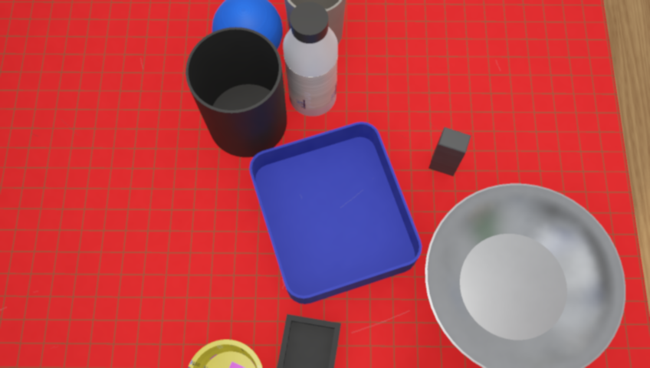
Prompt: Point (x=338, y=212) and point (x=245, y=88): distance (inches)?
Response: 6.0 inches

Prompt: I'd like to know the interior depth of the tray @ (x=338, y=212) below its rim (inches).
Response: 1.2 inches

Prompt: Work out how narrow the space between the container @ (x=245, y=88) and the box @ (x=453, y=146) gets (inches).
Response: 5.4 inches

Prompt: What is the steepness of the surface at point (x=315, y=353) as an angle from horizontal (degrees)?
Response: 0 deg

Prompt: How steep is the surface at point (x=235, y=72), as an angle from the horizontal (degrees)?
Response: 89 deg

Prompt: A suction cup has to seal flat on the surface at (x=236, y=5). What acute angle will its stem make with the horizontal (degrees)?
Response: 74 deg

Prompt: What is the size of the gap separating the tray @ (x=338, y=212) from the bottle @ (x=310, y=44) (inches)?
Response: 1.2 inches

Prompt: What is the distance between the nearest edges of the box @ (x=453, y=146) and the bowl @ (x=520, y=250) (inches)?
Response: 1.2 inches

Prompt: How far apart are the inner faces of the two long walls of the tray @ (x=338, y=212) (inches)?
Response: 4.6 inches

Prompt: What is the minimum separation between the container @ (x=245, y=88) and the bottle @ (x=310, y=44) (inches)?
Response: 0.2 inches

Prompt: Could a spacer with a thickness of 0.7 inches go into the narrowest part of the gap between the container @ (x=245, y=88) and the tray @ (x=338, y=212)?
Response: no

